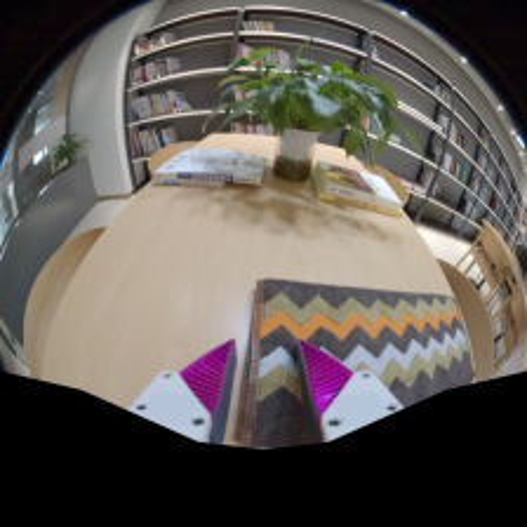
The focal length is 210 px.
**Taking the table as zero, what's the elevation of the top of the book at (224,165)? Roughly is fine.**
It reaches 0.04 metres.

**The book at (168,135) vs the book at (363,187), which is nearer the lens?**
Should be the book at (363,187).

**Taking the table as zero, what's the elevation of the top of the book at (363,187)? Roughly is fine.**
It reaches 0.04 metres.

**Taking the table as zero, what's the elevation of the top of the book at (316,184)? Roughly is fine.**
It reaches 0.02 metres.

